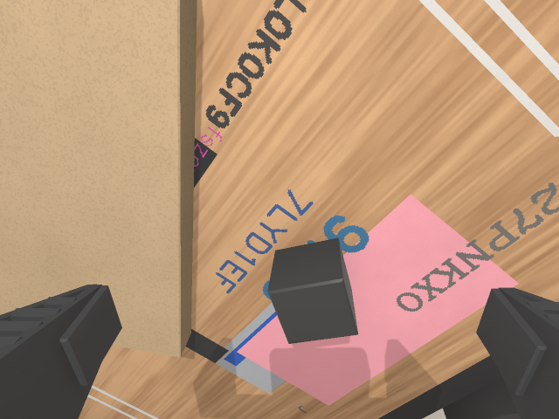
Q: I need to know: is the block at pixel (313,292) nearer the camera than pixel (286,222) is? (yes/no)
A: yes
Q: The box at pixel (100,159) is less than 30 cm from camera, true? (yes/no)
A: yes
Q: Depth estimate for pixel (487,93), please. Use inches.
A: 6.2
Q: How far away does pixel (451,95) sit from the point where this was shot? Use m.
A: 0.159
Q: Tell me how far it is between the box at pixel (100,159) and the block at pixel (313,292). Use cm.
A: 12.9
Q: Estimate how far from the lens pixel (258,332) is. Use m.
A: 0.246
